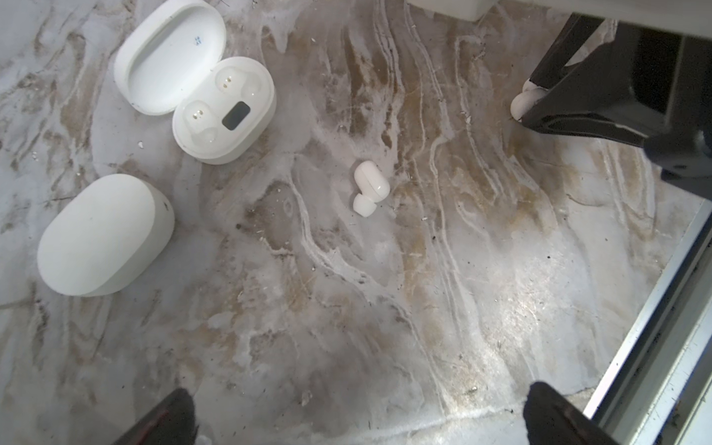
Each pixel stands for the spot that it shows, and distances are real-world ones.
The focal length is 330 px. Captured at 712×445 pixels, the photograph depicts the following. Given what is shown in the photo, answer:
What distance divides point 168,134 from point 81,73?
0.220 feet

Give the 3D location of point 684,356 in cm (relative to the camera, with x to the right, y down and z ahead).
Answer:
(16.9, 6.4, 17.1)

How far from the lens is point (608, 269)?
17.8 cm

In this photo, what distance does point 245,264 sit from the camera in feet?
0.587

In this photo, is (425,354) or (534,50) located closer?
(425,354)

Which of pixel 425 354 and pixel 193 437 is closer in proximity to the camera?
pixel 193 437

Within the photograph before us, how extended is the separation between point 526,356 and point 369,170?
0.393ft

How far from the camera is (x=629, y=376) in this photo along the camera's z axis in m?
0.171

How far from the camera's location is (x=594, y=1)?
81mm

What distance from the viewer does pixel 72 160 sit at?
0.622 feet

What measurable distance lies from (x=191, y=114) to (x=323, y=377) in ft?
0.474

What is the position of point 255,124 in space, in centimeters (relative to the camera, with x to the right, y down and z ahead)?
(-5.3, -4.8, 17.6)

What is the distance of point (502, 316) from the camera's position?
0.174 m

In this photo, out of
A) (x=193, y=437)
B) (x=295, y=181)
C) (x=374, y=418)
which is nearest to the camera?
(x=193, y=437)

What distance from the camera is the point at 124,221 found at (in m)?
0.158

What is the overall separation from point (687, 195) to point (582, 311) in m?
0.089

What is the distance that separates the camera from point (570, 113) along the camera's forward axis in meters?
0.127

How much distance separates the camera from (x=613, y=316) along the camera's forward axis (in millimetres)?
174

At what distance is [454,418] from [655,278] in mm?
129

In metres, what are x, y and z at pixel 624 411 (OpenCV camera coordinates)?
(0.136, 0.089, 0.170)

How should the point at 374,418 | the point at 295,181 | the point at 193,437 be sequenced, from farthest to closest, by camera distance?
the point at 295,181, the point at 374,418, the point at 193,437

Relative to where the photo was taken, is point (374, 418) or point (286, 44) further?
point (286, 44)

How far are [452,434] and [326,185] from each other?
13.4 centimetres
